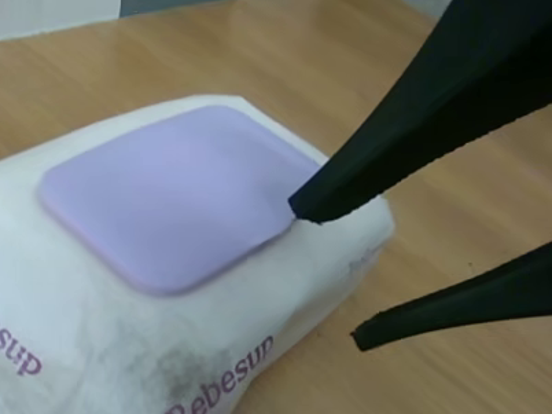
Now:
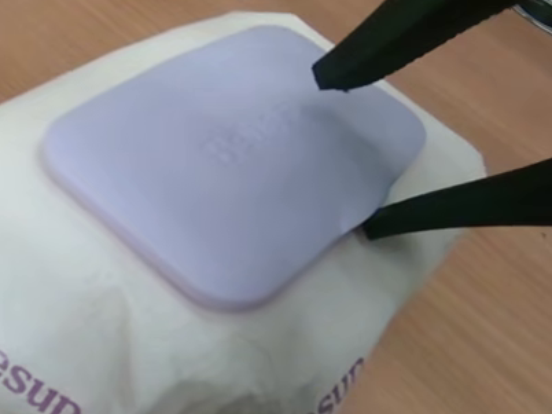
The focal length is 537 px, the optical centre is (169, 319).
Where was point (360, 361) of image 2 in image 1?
[270, 338]
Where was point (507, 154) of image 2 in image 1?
[441, 205]
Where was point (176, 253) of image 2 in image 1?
[125, 257]
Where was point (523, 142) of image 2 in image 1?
[457, 195]
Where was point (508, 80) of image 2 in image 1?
hidden
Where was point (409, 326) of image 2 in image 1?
[342, 339]
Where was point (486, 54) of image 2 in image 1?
hidden
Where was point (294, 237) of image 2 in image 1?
[213, 249]
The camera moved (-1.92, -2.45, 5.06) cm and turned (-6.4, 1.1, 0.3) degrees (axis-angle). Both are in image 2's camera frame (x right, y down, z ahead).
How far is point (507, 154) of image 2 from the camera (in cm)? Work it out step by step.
Same point in image 1: (441, 205)
Lens distortion: small
With the camera's turn undone = (441, 205) rotated by (6.4, -1.1, -0.3) degrees = (436, 141)
Parallax in x = 436 - 507 = -71 px
Pixels from centre = 436 - 169 = 267 px
Depth = (focal length * move right - pixels from centre * move ahead) / parallax = (537 * (-1.92) - 267 * 5.06) / (-71) = (-1031.04 - 1351.02) / (-71) = -2382.06 / (-71) = 33.6 cm
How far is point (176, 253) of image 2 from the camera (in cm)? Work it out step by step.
Same point in image 1: (125, 257)
Lens distortion: small
With the camera's turn undone = (125, 257) rotated by (6.4, -1.1, -0.3) degrees = (113, 195)
Parallax in x = 113 - 176 = -63 px
Pixels from centre = 113 - 169 = -56 px
Depth = (focal length * move right - pixels from centre * move ahead) / parallax = (537 * (-1.92) - (-56) * 5.06) / (-63) = (-1031.04 - (-283.36)) / (-63) = -747.68 / (-63) = 11.9 cm
